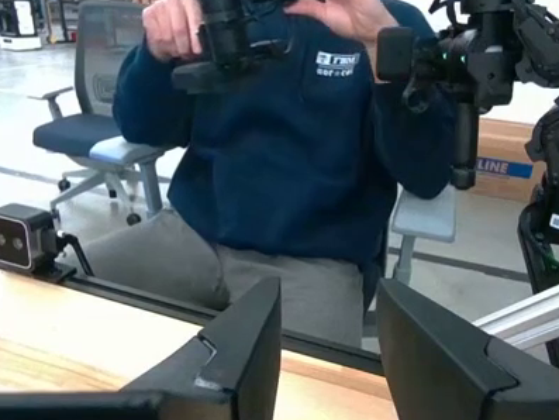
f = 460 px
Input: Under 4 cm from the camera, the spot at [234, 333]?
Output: no
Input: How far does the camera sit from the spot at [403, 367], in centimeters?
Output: I'd say 8.6 cm.
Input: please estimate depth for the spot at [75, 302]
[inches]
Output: Approximately 15.8 in.
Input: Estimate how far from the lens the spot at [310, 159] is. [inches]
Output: The spot at [310, 159] sits about 22.6 in away.
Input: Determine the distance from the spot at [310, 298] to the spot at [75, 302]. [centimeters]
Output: approx 27.6 cm
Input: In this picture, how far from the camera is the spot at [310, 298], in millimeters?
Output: 569 mm, roughly.
